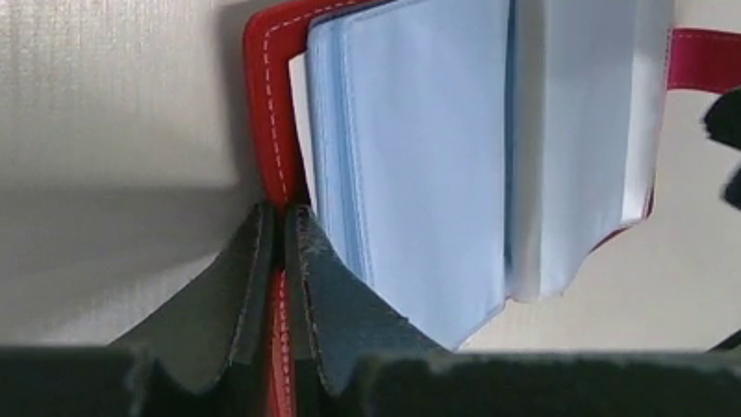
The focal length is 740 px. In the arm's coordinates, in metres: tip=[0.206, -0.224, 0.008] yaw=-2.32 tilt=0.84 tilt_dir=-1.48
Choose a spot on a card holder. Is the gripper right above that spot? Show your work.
Card holder: pixel (421, 125)
Spot straight below the gripper: (270, 200)
Error right in the picture ≈ 0.035 m
Error up in the picture ≈ 0.012 m
Picture right, in the arm's axes = (cos(yaw), sin(yaw)) = (cos(-2.32), sin(-2.32)) = (-0.681, -0.732)
Picture up, in the arm's axes = (-sin(yaw), cos(yaw)) = (0.732, -0.681)
Move = error right × picture right + error up × picture up = 0.035 × (-0.681, -0.732) + 0.012 × (0.732, -0.681) = (-0.015, -0.034) m
New position = tip + move = (0.206, -0.224) + (-0.015, -0.034) = (0.191, -0.258) m
Length of the move = √((-0.015)² + (-0.034)²) = 0.037 m
Lined up (within 0.02 m)? 0.037 ≥ 0.02, so no
